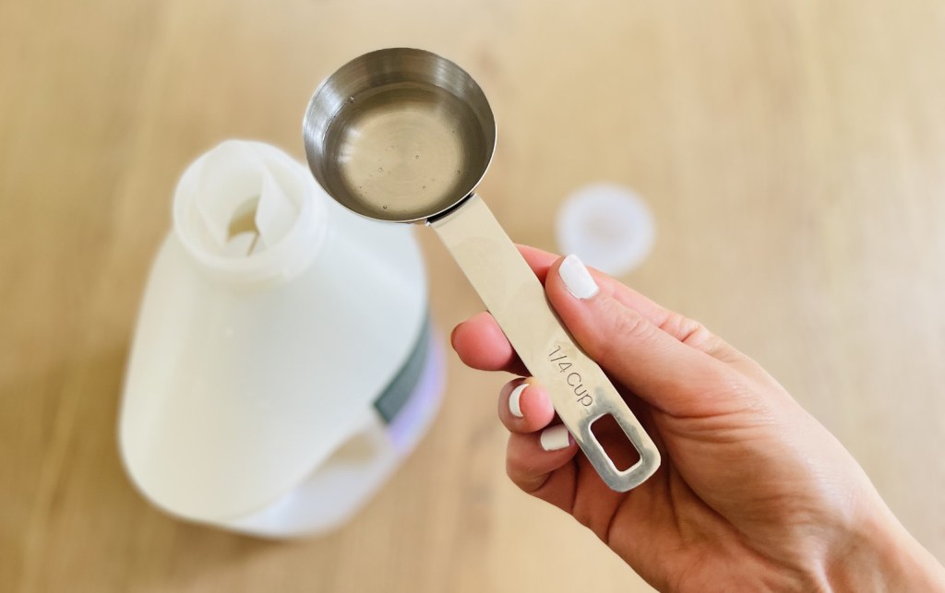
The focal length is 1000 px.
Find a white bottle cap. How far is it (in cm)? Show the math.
Location: (605, 228)
Edge pixels: (560, 208), (652, 246)
Apparent span = sqrt((652 - 560)^2 + (246 - 208)^2) = 100 px
Actual span ≈ 4.6 cm
Depth = focal length * actual span / apparent span = 1000 * 4.6 / 100 = 46.0 cm
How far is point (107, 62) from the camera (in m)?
0.486
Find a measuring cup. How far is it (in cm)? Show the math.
Location: (431, 181)
Edge pixels: (348, 64), (642, 479)
Apparent span = sqrt((642 - 348)^2 + (479 - 64)^2) = 509 px
Actual span ≈ 15.7 cm
Depth = focal length * actual span / apparent span = 1000 * 15.7 / 509 = 30.8 cm
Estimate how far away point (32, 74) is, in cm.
48.7
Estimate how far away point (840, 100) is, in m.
0.485
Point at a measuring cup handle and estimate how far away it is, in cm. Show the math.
Location: (543, 339)
Edge pixels: (455, 211), (641, 480)
Apparent span = sqrt((641 - 455)^2 + (480 - 211)^2) = 327 px
Actual span ≈ 9.7 cm
Depth = focal length * actual span / apparent span = 1000 * 9.7 / 327 = 29.7 cm
